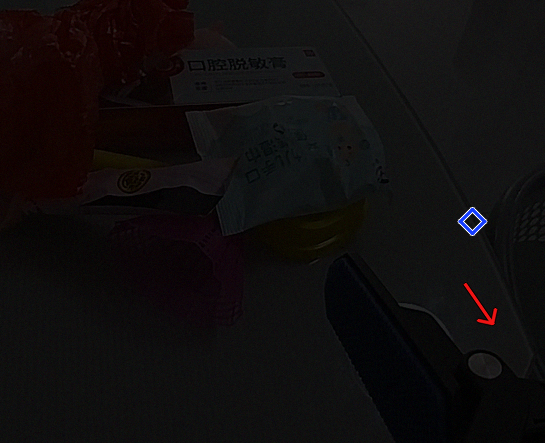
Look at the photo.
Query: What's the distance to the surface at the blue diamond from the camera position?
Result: 13 inches
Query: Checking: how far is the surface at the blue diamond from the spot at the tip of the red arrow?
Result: 3 inches
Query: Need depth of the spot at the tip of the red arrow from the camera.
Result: 11 inches
